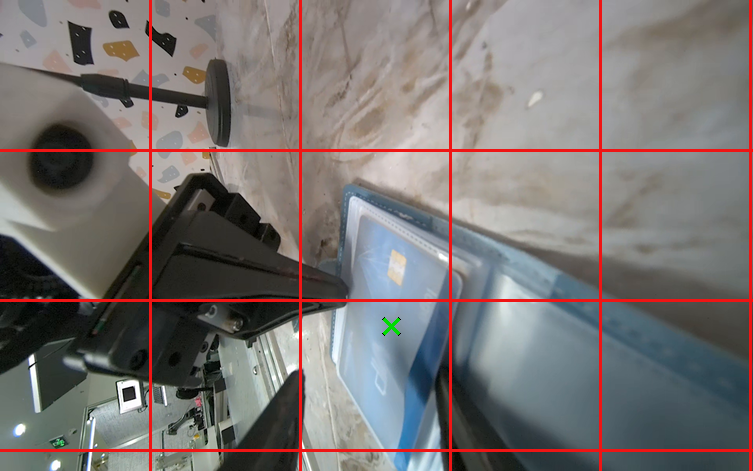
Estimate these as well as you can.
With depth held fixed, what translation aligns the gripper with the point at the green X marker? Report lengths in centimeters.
0.7 to the right, 0.9 up
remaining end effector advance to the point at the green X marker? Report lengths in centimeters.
1.7
